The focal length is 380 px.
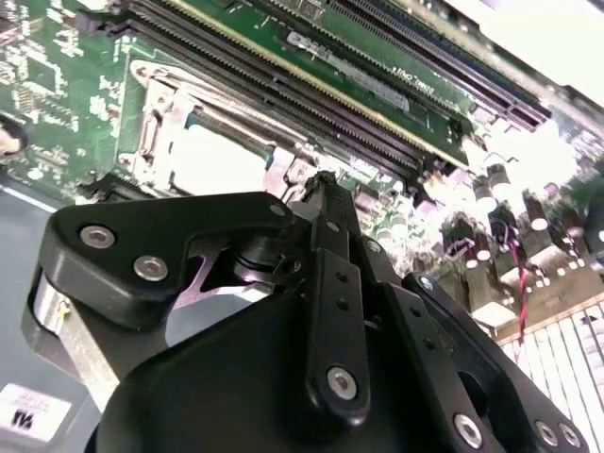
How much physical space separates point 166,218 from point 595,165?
16.8 centimetres

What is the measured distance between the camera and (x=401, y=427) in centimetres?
7.0

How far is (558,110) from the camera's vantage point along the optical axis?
14.0 centimetres

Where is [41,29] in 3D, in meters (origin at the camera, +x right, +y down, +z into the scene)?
(-0.111, -0.083, 0.159)

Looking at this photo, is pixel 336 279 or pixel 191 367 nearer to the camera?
pixel 191 367

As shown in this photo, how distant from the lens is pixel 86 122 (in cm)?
19.0

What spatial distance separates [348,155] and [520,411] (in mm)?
119

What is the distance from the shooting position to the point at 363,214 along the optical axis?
193 mm

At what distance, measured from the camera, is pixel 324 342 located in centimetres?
7.1

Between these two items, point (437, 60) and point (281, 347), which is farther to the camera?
point (437, 60)

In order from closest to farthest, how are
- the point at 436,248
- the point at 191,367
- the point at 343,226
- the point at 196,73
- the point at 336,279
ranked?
the point at 191,367 < the point at 336,279 < the point at 343,226 < the point at 196,73 < the point at 436,248

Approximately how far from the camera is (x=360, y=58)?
0.139 metres

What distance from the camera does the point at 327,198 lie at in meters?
0.145

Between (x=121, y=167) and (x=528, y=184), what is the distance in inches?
8.11

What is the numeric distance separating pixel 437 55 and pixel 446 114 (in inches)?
1.03

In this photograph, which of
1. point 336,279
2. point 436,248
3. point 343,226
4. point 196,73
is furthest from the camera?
point 436,248

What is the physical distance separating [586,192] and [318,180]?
0.386 feet

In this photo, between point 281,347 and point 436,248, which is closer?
point 281,347

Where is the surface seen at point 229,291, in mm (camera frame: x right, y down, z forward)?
(-21, 20, 113)

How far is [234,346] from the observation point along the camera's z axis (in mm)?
71

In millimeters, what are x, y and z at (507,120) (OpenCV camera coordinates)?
(81, -41, 146)

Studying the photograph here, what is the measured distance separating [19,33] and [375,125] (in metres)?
0.161

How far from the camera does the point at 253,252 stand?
11.1 cm
